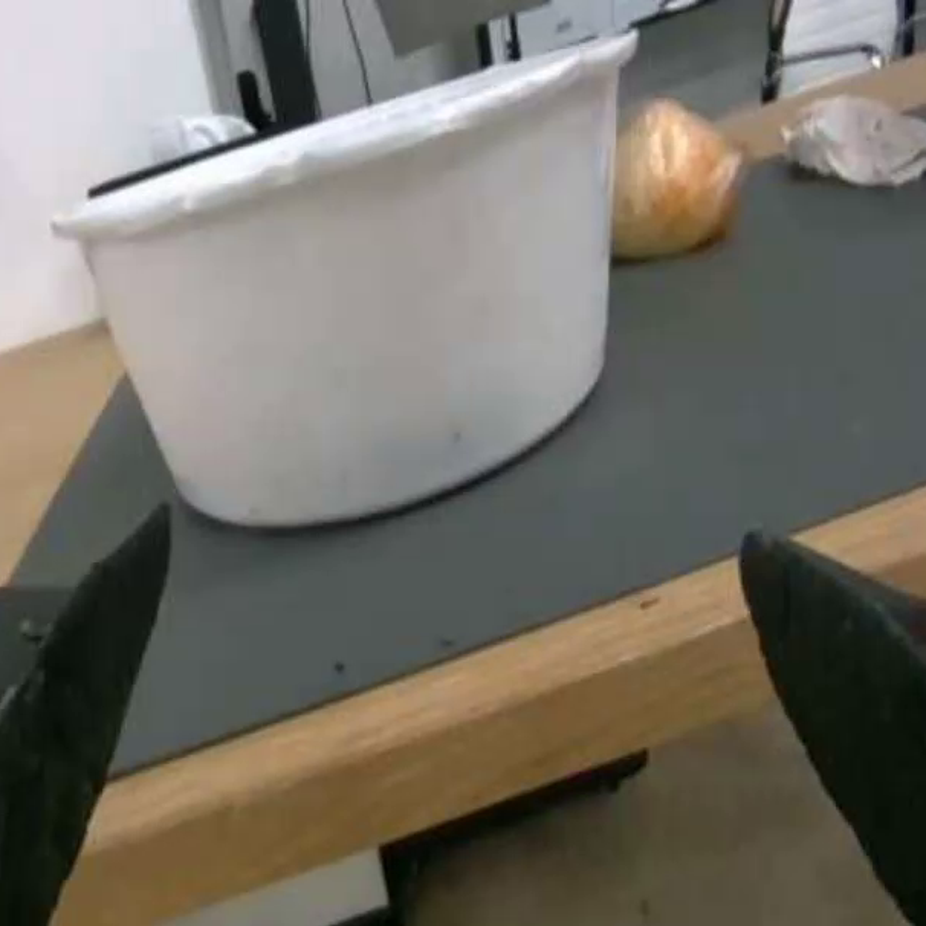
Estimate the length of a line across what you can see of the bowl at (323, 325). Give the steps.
Physical size ~ 17.3 cm
Endpoints: (134, 385), (609, 235)
Size in the image = sqrt((609 - 134)**2 + (385 - 235)**2) = 498 px
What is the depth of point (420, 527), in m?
0.243
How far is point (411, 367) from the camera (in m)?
0.225
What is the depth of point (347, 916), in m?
1.119
